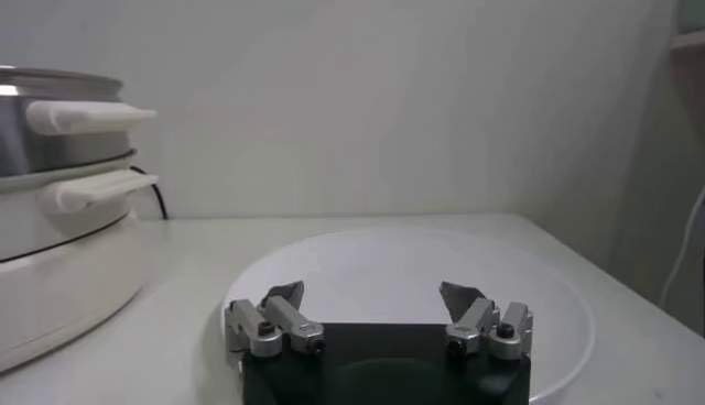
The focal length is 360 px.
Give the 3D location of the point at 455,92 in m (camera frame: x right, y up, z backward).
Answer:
(0.161, 0.181, -0.586)

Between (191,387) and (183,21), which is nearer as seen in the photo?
(191,387)

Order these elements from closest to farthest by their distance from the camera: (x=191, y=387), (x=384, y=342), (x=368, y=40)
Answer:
(x=384, y=342)
(x=191, y=387)
(x=368, y=40)

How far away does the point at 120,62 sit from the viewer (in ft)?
1.933

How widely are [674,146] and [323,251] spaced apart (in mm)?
621

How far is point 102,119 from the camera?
275mm

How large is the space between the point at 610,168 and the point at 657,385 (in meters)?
0.477

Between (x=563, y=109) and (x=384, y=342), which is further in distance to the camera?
(x=563, y=109)

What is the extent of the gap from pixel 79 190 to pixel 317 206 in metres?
0.398

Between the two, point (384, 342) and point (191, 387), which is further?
point (191, 387)

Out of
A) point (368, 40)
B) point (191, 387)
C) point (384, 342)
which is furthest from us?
point (368, 40)

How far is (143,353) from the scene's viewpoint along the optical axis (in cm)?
29.1

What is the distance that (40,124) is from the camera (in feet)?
0.850

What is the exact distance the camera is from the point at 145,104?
0.603 m

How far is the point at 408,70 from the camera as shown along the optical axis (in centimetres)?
57.8

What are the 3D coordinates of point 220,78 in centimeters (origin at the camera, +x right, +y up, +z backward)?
(-22.3, 20.6, -58.9)

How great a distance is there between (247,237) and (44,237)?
0.292 m

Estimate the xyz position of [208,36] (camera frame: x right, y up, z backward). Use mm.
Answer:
(-237, 268, -574)

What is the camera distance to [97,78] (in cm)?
30.9

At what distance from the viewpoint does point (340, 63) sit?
577 millimetres

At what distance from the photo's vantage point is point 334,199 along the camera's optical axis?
2.102 ft

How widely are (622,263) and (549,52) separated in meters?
0.415

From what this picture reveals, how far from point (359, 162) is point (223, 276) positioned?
29.9 centimetres
